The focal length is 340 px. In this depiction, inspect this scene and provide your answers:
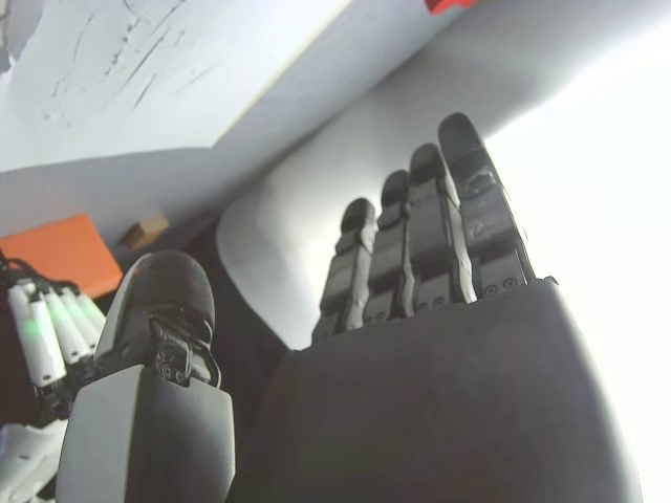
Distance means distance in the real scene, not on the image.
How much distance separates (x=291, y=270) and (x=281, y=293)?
42mm

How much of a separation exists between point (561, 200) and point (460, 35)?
0.548 ft

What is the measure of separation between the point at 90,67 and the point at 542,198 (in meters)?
0.327

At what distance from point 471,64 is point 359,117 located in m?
0.116

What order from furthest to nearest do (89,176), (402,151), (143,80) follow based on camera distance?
(402,151) > (89,176) > (143,80)

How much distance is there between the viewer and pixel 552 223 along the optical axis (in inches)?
12.63

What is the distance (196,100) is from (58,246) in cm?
16.9

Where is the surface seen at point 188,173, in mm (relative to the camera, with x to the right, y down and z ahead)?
(-147, -81, 297)

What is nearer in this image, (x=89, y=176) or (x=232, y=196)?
(x=89, y=176)

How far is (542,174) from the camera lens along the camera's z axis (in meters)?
0.304

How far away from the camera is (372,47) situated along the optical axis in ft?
0.839

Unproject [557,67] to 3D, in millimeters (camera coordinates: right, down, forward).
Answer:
(152, -153, 262)

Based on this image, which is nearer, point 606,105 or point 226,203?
point 606,105

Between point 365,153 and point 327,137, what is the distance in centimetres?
4.8

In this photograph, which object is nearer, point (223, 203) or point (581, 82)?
point (581, 82)

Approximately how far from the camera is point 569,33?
0.818 ft

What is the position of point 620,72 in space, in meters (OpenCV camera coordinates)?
(0.187, -0.140, 0.243)

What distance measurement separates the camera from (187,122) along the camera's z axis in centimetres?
20.8

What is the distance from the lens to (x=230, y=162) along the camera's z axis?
1.074ft

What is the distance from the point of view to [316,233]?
1.379 ft

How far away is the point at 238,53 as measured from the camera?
0.170 metres

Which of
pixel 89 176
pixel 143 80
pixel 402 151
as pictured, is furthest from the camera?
pixel 402 151

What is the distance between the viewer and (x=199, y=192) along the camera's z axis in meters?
0.365
